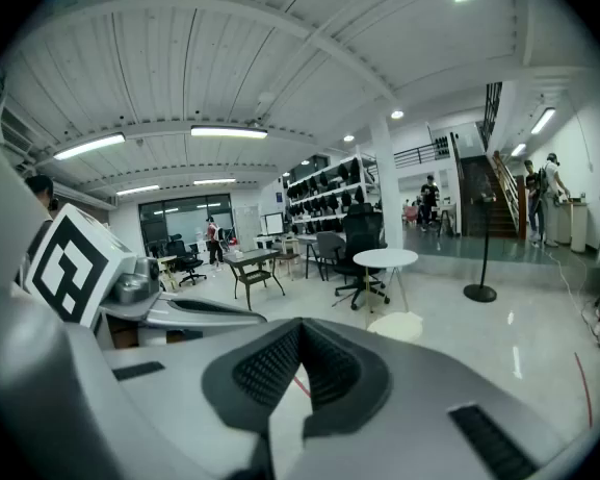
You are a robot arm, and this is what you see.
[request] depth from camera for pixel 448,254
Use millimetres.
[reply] Approximately 1734 mm
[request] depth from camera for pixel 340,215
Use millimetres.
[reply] Approximately 2406 mm
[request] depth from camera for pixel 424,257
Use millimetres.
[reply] Approximately 1951 mm
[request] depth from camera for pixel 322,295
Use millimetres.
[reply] Approximately 1980 mm
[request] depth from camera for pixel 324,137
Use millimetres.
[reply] Approximately 2929 mm
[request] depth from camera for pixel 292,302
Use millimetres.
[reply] Approximately 1907 mm
